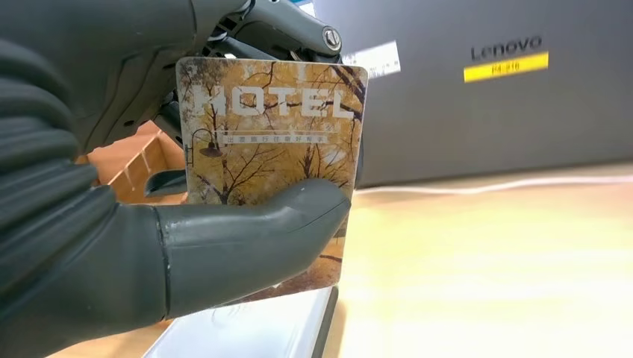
The camera sees point (176,156) at a depth of 29.3 cm.
Seen from the camera, point (372,115) lies at a depth of 32.0 cm.
Measured point to point, point (372,115) and point (176,156) are 19.1 cm apart.
